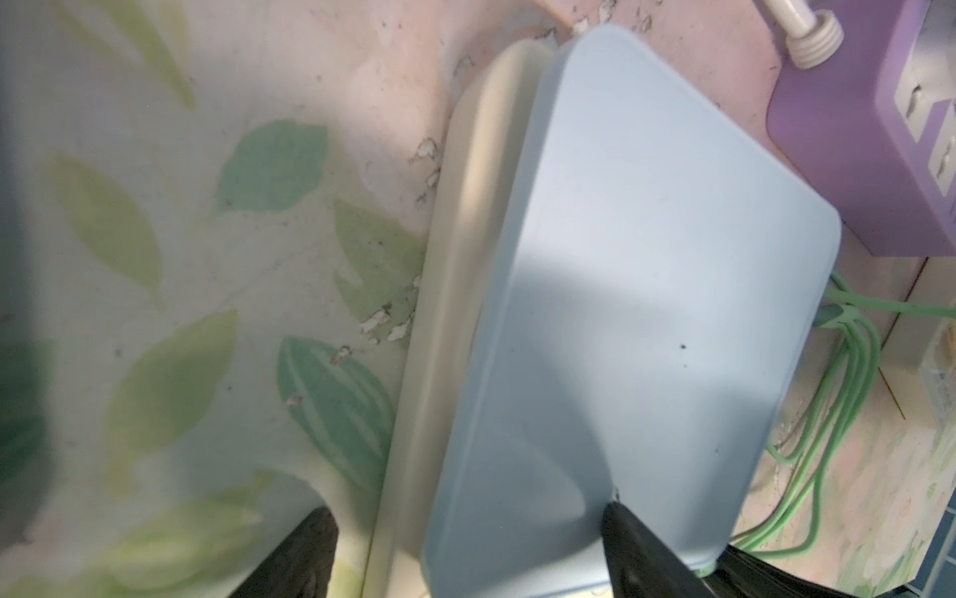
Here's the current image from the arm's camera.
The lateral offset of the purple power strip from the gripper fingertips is 141 mm right.
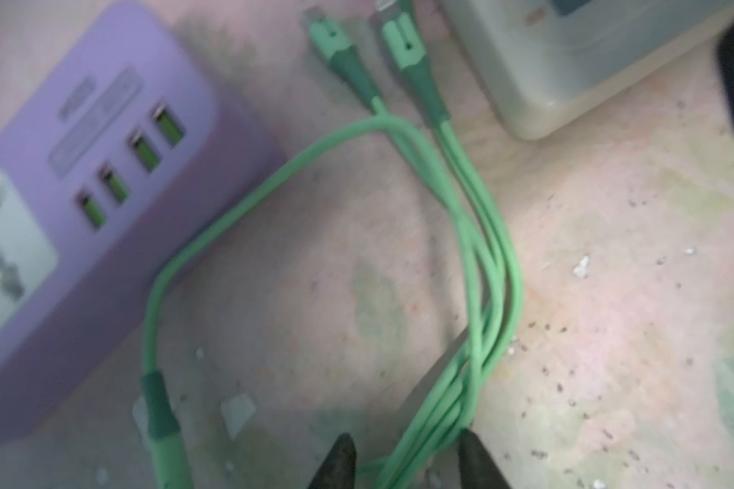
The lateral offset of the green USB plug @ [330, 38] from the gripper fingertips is 26 mm left.
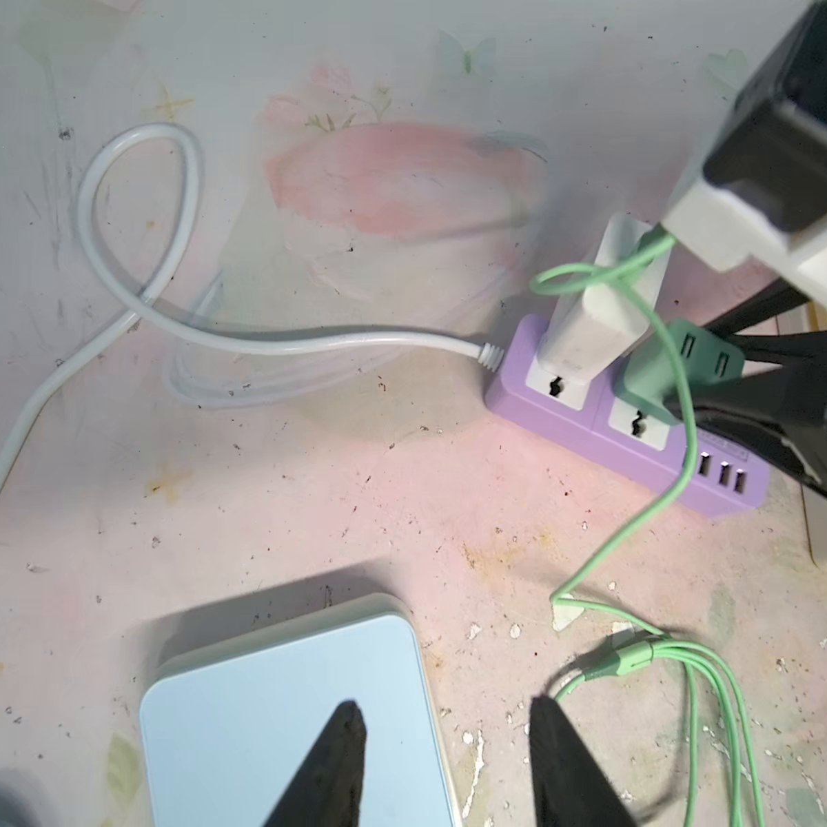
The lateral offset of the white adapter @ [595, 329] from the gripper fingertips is 63 mm right.
